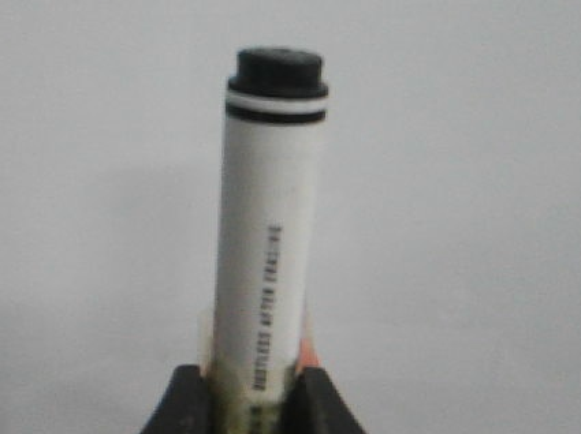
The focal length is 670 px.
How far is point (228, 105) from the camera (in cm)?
9.5
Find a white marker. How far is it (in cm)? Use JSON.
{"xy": [276, 93], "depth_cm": 9.2}
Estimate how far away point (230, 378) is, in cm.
10.6
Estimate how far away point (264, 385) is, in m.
0.105
